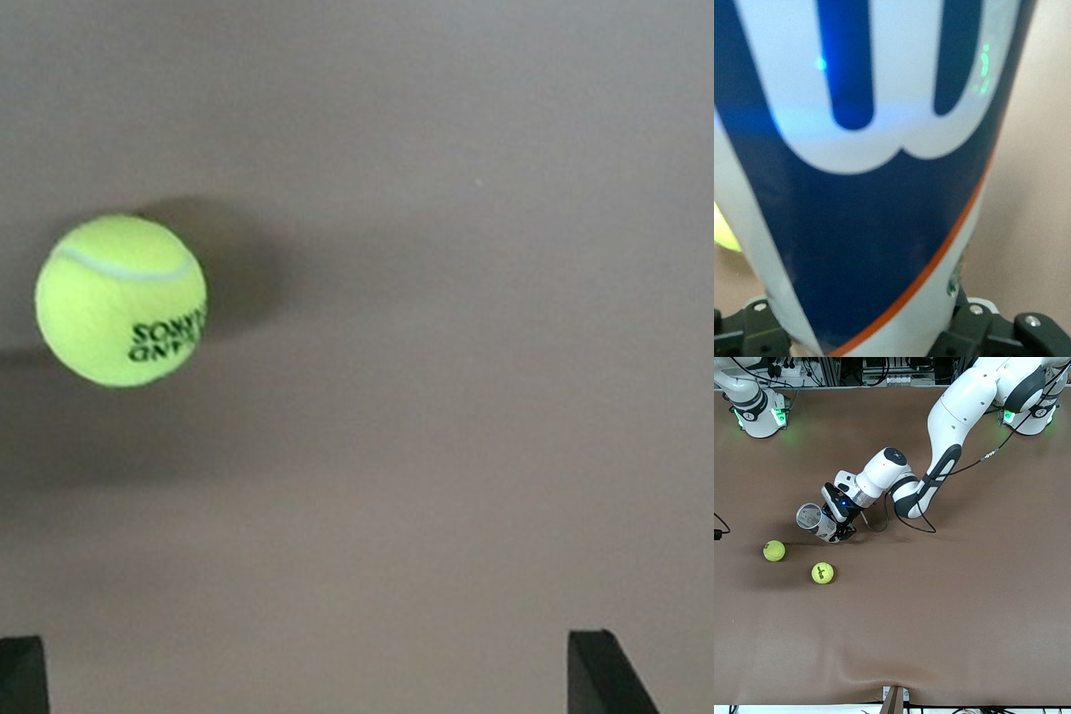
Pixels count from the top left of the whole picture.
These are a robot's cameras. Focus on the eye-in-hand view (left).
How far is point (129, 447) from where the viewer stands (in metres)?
0.438

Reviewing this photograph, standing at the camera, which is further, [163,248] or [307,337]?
[307,337]

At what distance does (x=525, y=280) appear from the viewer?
0.394m

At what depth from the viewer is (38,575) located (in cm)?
47.7

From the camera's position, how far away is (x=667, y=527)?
460 mm

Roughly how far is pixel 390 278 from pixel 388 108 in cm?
7.5

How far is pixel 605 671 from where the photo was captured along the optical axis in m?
0.132

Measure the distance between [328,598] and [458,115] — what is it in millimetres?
267

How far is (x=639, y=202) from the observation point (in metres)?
0.377

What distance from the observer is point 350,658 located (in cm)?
50.5

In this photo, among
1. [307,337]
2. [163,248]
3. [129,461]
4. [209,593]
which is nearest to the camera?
[163,248]

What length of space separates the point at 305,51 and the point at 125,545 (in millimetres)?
269

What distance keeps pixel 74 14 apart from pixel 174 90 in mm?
47

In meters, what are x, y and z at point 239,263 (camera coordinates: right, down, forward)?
(-0.052, -0.041, 0.392)

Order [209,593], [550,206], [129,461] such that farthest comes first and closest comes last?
[209,593]
[129,461]
[550,206]

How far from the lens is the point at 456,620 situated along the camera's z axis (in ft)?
1.614

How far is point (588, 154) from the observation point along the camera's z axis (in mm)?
367

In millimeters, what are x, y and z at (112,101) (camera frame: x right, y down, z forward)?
(-99, -104, 358)

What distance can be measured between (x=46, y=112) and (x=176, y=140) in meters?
0.054

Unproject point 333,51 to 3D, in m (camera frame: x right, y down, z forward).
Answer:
(-0.010, -0.122, 0.348)

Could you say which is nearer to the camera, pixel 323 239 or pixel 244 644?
pixel 323 239

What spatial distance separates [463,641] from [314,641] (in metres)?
0.083

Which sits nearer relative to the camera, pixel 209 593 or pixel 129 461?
pixel 129 461
